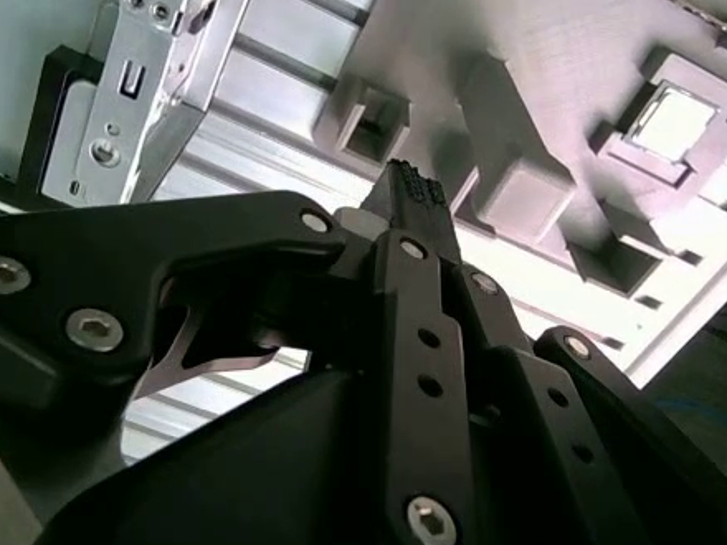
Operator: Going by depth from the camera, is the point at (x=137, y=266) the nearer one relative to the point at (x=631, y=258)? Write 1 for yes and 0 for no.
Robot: 1
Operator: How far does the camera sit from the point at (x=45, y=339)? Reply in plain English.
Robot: 3 inches from the camera.
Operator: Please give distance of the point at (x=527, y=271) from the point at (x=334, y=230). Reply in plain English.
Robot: 13 inches
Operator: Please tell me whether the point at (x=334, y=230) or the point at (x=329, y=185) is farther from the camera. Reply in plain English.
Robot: Probably the point at (x=329, y=185).
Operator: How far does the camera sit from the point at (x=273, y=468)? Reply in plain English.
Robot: About 3 inches from the camera.
